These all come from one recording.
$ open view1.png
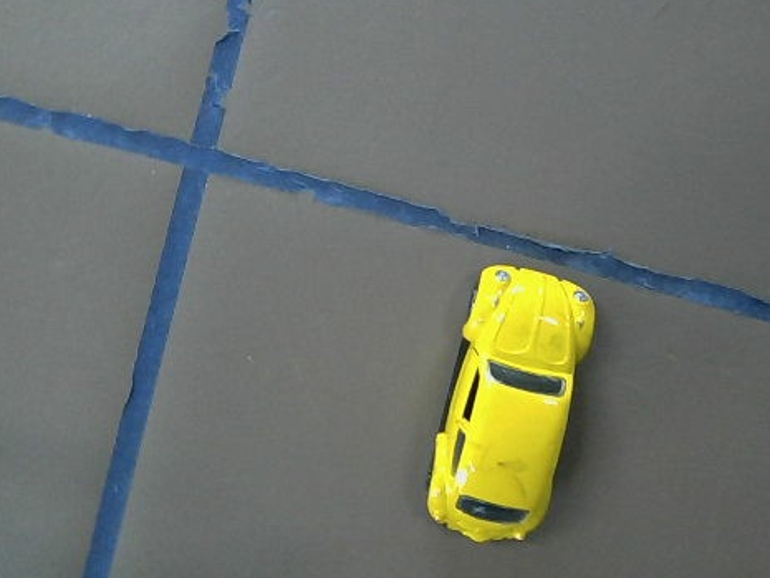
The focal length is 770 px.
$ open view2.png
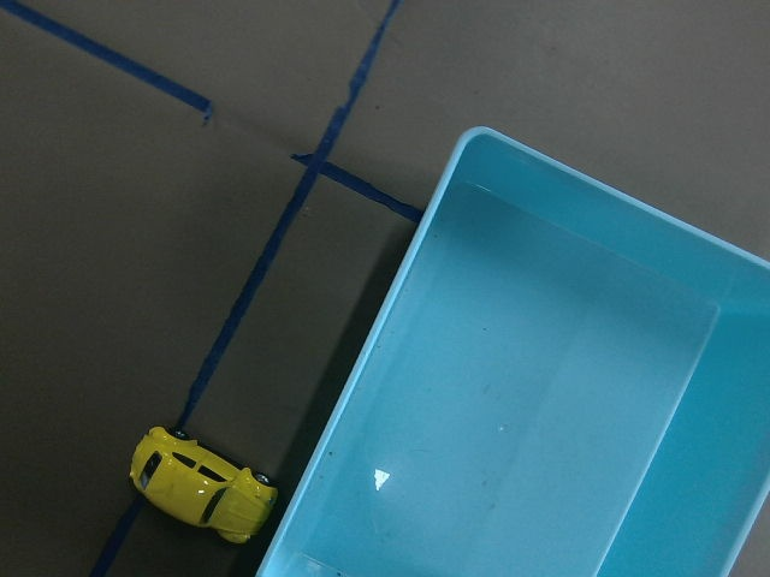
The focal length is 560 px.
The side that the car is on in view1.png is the right.
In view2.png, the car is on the left.
